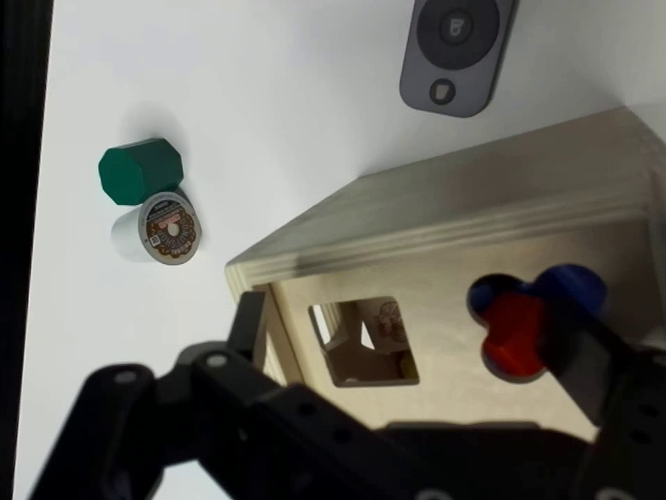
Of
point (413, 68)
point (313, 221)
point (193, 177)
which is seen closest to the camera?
point (313, 221)

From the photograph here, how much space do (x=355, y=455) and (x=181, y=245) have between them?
29.2 cm

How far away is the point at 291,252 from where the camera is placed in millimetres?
177

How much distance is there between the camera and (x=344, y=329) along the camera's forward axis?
0.25m

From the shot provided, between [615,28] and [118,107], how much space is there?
0.997 ft

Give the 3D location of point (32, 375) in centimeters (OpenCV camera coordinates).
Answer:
(-32.0, 13.3, 52.4)

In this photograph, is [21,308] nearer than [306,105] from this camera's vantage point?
No

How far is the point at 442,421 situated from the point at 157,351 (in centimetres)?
31.0

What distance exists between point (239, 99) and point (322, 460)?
276 mm

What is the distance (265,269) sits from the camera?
0.18 meters

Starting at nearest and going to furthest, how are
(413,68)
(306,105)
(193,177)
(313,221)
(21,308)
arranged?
(313,221) → (413,68) → (306,105) → (193,177) → (21,308)

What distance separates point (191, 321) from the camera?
40.1 centimetres

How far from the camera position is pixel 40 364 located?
51.0cm

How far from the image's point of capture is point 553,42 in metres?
0.24

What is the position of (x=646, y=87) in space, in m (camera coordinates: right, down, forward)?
(0.140, -0.073, 0.237)

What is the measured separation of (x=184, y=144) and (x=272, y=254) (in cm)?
19.7

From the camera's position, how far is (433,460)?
88mm

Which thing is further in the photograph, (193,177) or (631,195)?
(193,177)

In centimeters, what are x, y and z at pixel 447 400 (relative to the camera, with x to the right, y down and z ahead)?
(4.0, 5.3, 18.2)

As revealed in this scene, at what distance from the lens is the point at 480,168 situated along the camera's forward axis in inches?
8.23

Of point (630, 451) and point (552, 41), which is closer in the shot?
point (630, 451)

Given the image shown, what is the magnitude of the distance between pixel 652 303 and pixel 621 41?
0.15 metres

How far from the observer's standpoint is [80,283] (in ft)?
1.44
